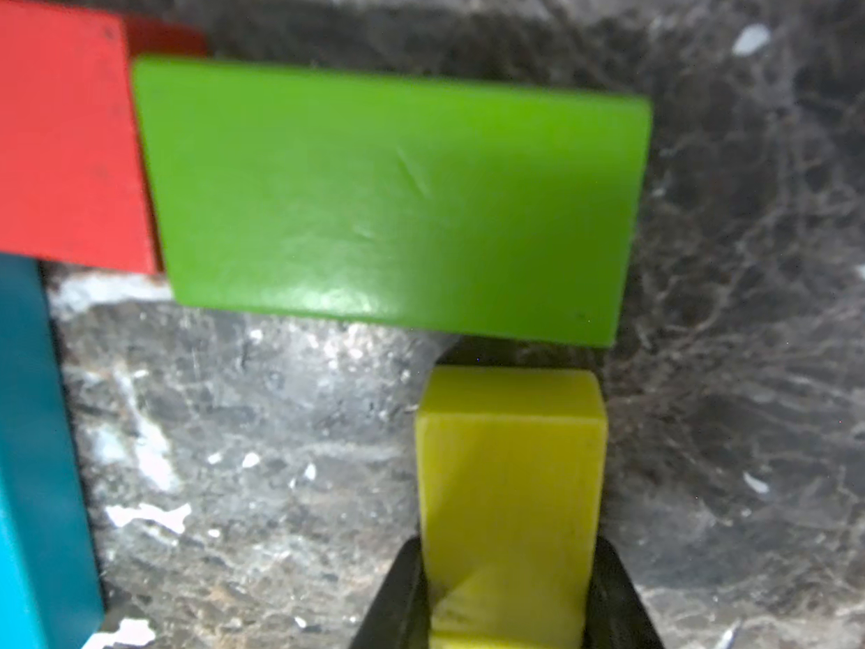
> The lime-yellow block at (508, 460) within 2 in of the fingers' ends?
Yes
